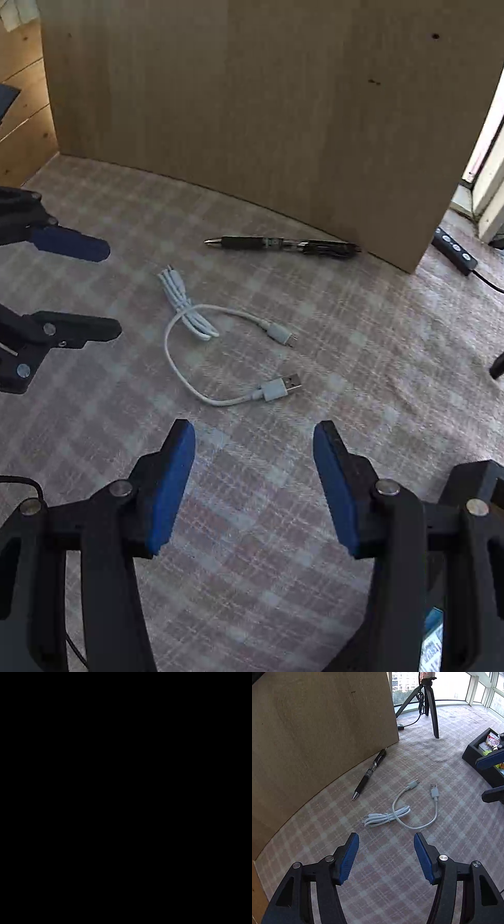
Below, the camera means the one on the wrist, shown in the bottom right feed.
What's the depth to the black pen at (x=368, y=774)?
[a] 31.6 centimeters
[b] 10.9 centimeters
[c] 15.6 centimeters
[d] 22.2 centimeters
[d]
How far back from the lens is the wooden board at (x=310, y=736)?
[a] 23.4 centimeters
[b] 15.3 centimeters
[b]
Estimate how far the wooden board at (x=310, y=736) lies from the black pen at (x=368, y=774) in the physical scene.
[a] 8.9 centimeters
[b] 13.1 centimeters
[b]
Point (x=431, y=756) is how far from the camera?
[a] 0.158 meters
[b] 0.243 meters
[b]
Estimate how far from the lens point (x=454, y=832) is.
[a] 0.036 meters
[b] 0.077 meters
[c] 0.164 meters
[c]
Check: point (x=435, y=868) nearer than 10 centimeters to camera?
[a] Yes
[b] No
[a]
